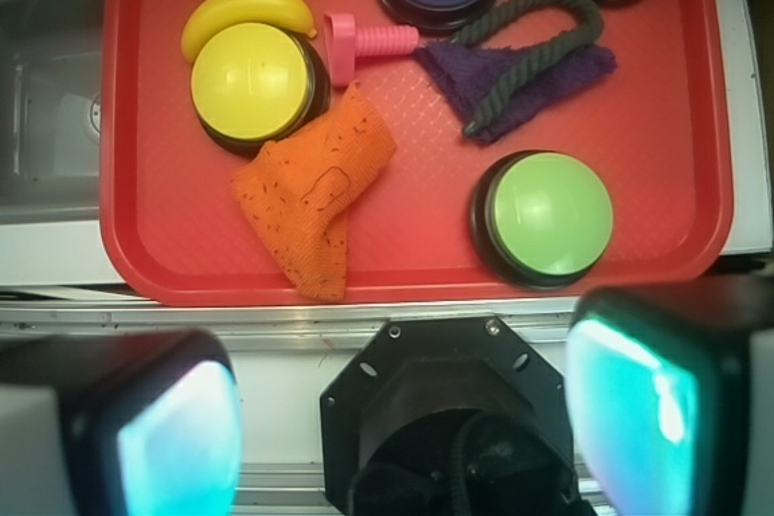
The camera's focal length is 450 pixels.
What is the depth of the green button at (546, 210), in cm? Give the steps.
Physical size ≈ 6.9 cm
Edge pixels: (497, 186), (607, 241)
Size in the image = sqrt((607 - 497)^2 + (241 - 186)^2) = 123 px
Distance = focal length * physical size / size in the image = 450 * 6.9 / 123 = 25.2 cm
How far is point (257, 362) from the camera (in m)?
0.273
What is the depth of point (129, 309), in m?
0.277
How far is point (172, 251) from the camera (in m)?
0.278
